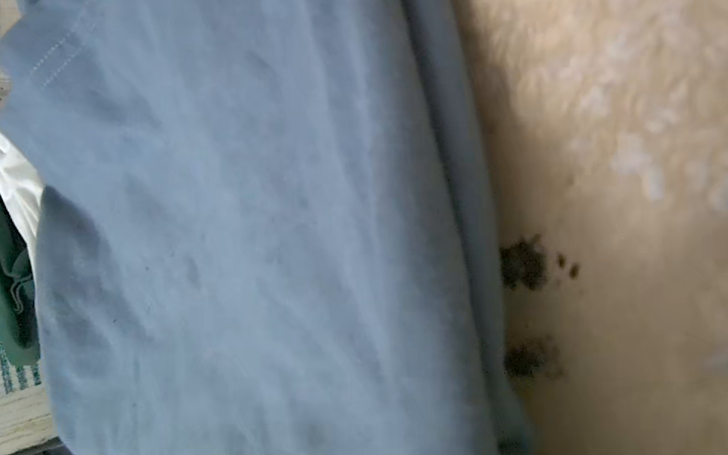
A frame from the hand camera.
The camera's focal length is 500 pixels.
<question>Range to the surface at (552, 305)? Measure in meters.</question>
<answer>approximately 0.081 meters</answer>
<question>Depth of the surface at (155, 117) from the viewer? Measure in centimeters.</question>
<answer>approximately 15.5 centimeters</answer>
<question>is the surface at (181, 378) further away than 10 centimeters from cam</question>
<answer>yes</answer>
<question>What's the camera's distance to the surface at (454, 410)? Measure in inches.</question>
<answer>approximately 3.2 inches</answer>
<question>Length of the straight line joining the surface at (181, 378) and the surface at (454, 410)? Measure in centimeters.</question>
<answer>approximately 11.8 centimeters</answer>
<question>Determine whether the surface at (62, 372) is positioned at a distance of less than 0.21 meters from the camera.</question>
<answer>no</answer>
